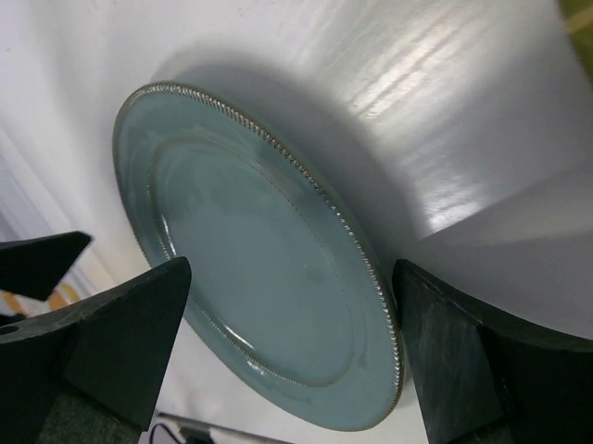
Estimate the distance from the camera to the spot at (538, 46). Report lengths in meters. Round it. Leave out the unit.
0.08
quick q: the spot at (268, 236) under 0.089 m from the cam? Answer yes or no.
no
How far is the spot at (73, 425) from me, looking through this camera? Report lengths in meters. Round it. Leave out the unit.
0.08
the spot at (521, 55) further than 0.05 m from cam
Answer yes or no.
yes
Estimate the camera's range to the spot at (384, 287). Report lengths in meters. Round it. Leave out the unit.
0.13
Compute the depth of the spot at (404, 31) in camera coordinates. Report lengths in meters. Round it. Leave out the unit.
0.10
